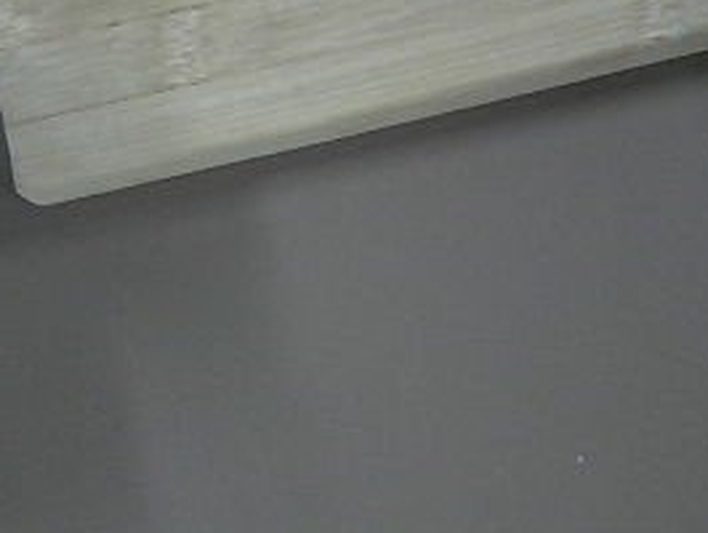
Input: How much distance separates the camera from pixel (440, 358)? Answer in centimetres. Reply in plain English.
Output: From where the picture was taken, pixel (440, 358) is about 35 centimetres away.
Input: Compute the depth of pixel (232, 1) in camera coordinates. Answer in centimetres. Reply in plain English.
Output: From where the picture was taken, pixel (232, 1) is about 36 centimetres away.
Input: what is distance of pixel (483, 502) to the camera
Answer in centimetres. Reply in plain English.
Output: Along the camera's viewing axis, pixel (483, 502) is 34 centimetres out.
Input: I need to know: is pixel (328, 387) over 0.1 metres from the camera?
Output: yes
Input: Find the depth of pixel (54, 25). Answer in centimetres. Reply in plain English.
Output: In this image, the depth of pixel (54, 25) is roughly 36 centimetres.
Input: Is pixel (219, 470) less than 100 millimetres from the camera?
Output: no
